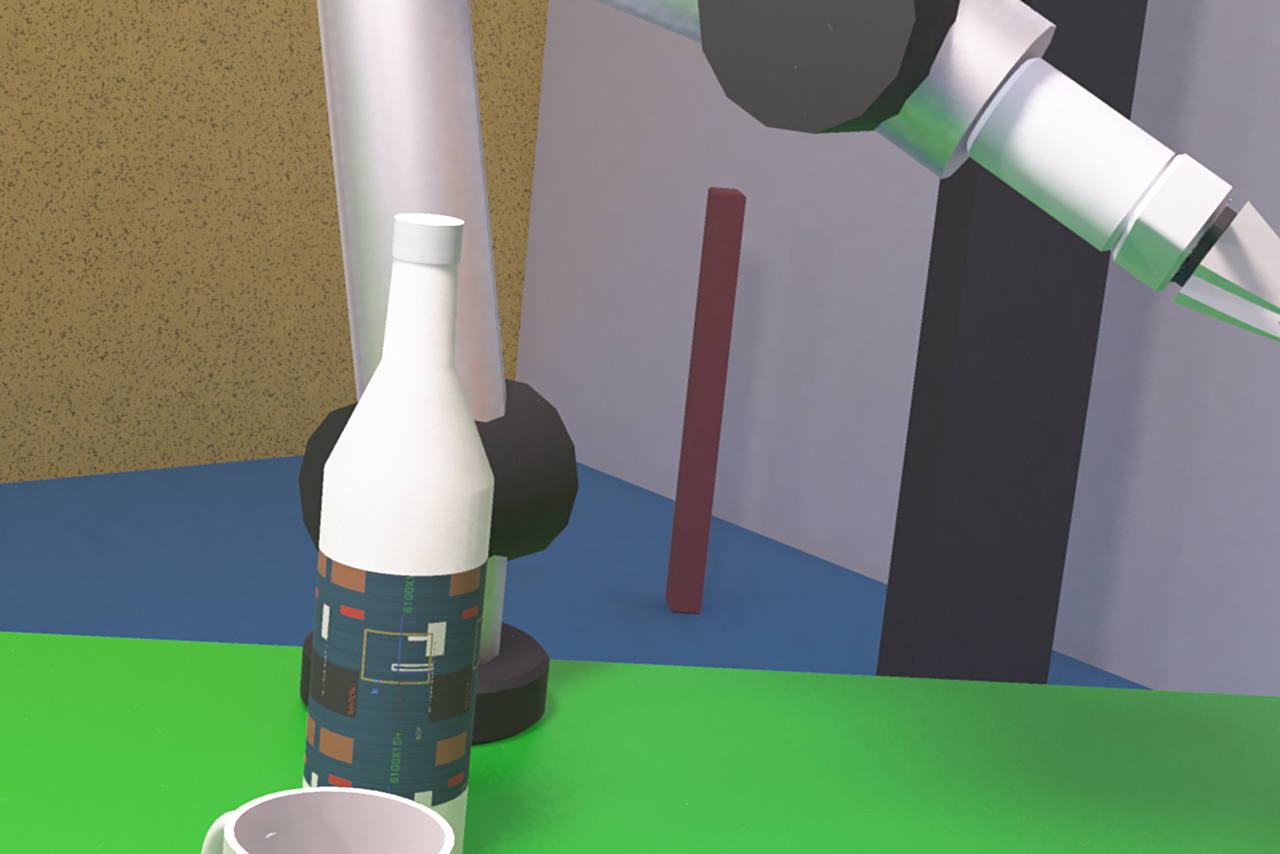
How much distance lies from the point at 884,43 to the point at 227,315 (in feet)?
11.142

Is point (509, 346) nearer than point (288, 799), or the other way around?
point (288, 799)

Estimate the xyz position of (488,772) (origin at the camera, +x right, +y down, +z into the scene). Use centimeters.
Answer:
(-7.9, 17.9, 115.0)

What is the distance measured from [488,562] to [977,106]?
1.345ft

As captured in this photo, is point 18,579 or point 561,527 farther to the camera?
point 18,579

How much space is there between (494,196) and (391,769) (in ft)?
11.778

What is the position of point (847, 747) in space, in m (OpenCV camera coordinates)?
(0.116, 0.179, 1.236)

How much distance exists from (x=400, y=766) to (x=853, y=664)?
2504 mm

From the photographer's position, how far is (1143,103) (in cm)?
340.2

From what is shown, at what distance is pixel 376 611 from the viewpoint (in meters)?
0.970

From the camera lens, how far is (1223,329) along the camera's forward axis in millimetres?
3321

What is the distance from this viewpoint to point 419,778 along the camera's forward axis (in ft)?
3.255

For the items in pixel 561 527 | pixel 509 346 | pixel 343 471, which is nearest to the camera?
pixel 343 471

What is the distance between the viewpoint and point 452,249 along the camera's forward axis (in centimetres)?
96.3

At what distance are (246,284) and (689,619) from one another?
46.30 inches

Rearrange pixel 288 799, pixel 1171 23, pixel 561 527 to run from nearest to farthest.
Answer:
pixel 288 799
pixel 561 527
pixel 1171 23

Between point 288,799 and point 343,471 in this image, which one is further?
point 343,471

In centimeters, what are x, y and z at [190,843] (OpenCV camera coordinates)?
(-20.9, 19.4, 103.1)

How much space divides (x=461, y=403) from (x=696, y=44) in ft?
10.716

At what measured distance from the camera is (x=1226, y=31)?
129.12 inches

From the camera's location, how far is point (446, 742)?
0.997 meters

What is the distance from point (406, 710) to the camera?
0.982 m

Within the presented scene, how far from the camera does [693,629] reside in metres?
3.534
